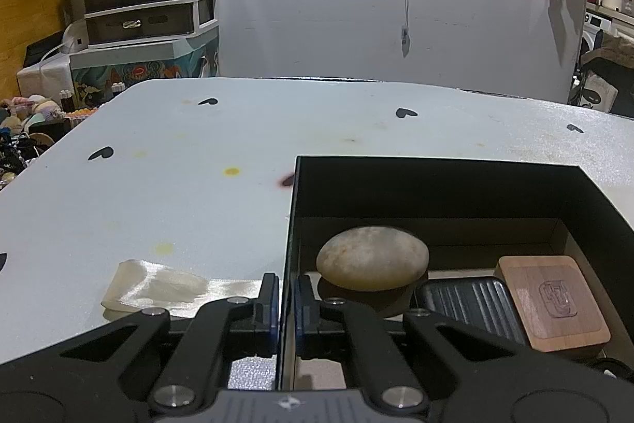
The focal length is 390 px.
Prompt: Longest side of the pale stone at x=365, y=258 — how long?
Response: 0.065 m.

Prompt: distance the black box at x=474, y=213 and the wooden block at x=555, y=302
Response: 0.080 m.

